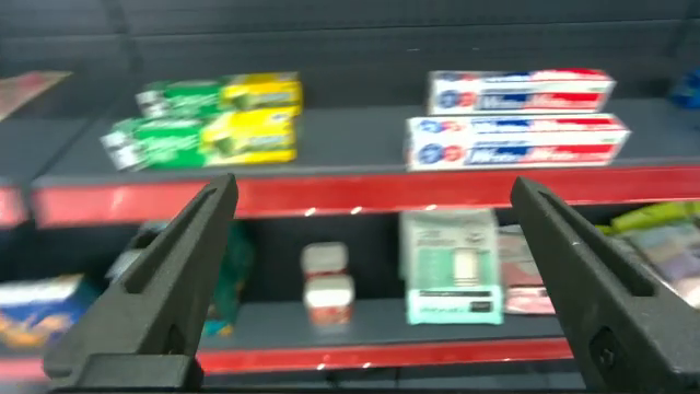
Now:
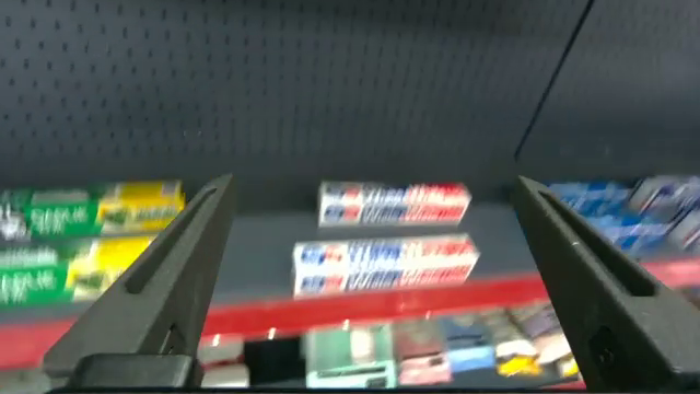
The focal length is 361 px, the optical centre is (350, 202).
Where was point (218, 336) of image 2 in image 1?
[335, 208]
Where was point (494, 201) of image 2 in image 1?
[639, 97]
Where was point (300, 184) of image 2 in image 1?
[408, 83]
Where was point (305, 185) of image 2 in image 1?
[411, 81]
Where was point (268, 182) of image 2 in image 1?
[375, 82]
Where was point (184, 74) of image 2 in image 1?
out of view
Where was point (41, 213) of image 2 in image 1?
[177, 98]
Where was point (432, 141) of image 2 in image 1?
[556, 39]
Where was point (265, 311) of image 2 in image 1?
[381, 184]
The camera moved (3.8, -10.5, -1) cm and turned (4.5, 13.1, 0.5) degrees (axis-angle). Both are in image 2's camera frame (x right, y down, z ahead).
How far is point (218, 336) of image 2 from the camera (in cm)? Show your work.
In image 1: (335, 208)
Lens distortion: small
With the camera's turn undone = (335, 208) rotated by (-4.5, -13.1, -0.5) degrees = (250, 238)
Disparity in y = 238 - 336 = -98 px
Pixels from centre = 238 - 202 = 36 px
Depth = (focal length · move down - pixels from centre · move ahead) / disparity = (361 · (-10.5) - 36 · (-1)) / (-98) = (-3790.5 - (-36)) / (-98) = -3754.5 / (-98) = 38.3 cm
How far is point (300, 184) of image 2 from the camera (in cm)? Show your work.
In image 1: (408, 83)
Lens distortion: small
With the camera's turn undone = (408, 83) rotated by (-4.5, -13.1, -0.5) degrees = (324, 115)
Disparity in y = 115 - 184 = -69 px
Pixels from centre = 115 - 202 = -87 px
Depth = (focal length · move down - pixels from centre · move ahead) / disparity = (361 · (-10.5) - (-87) · (-1)) / (-69) = (-3790.5 - 87) / (-69) = -3877.5 / (-69) = 56.2 cm
